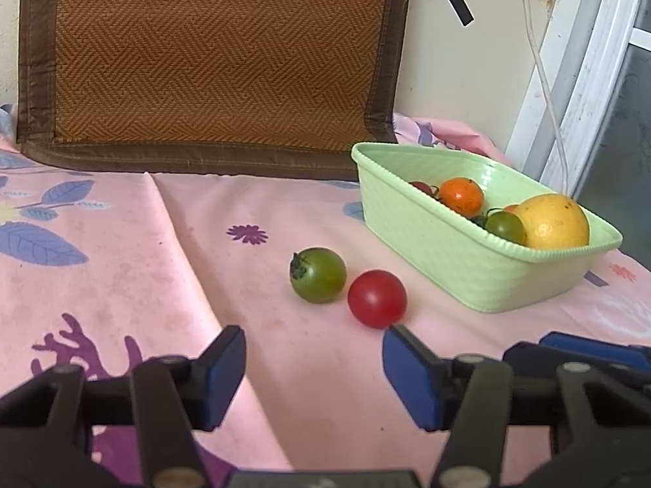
- If the items were numbered upward starting from the bottom of the picture, which of the big yellow fruit at (553, 220) or the red tomato at (375, 294) gets the larger number?
- The big yellow fruit.
- From the camera's view, which of right or left makes the statement 'the green tomato at (318, 270) lies to the ___ of the big yellow fruit at (553, 220)' untrue?
- Right.
- Was the camera aimed too far left to have the green basket at (491, 274) centred?
- Yes.
- If someone who confuses left with right were asked to point at the object on the right here, which would they point at, the big yellow fruit at (553, 220) or the green tomato at (318, 270)?
- The green tomato.
